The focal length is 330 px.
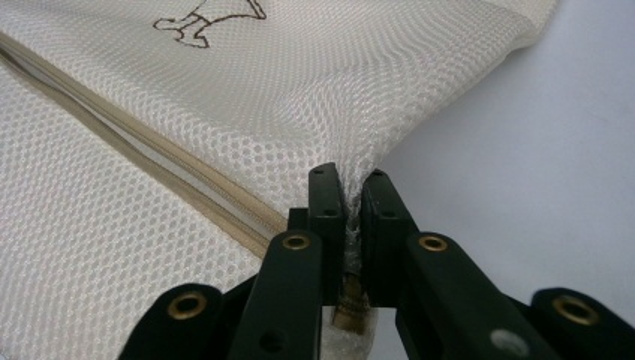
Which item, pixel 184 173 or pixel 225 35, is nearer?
pixel 184 173

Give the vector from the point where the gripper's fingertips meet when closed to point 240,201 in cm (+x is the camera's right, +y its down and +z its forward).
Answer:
(-3.7, 0.2, 0.9)

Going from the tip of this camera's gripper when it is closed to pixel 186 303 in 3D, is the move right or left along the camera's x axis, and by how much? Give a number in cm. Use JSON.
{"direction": "left", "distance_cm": 3.2}

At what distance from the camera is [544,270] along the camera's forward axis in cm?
15.3

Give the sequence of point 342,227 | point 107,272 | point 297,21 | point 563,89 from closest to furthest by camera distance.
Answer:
point 342,227 < point 107,272 < point 563,89 < point 297,21

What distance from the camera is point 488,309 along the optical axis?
0.05 metres

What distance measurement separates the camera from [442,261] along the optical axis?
0.06 meters

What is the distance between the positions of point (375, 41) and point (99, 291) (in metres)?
0.19

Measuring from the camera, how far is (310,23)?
0.23m

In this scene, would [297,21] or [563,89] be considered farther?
[297,21]

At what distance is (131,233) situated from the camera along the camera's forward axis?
133 mm

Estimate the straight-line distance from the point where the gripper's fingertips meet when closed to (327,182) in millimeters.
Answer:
20

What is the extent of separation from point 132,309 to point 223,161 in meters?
0.06

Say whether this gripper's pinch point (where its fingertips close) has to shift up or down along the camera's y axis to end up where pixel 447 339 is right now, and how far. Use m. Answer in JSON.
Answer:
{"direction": "down", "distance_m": 0.019}

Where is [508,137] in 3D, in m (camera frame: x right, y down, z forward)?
(0.111, -0.025, 0.188)

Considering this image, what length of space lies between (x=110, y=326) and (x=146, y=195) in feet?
0.17

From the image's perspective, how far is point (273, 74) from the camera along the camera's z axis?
7.95 inches

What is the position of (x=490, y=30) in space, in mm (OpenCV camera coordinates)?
(88, -75, 164)

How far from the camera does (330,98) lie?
142 millimetres

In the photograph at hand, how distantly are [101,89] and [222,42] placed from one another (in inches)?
3.34

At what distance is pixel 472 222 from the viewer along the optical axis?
0.17 metres

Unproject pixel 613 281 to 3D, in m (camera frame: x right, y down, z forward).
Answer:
(0.134, 0.046, 0.147)

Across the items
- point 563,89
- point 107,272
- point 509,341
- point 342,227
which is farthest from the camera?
point 563,89

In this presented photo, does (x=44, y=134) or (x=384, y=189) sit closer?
(x=384, y=189)

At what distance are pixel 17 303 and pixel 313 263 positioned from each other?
0.466ft

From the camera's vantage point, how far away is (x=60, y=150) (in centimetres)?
16.9

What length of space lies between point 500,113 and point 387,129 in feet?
0.42
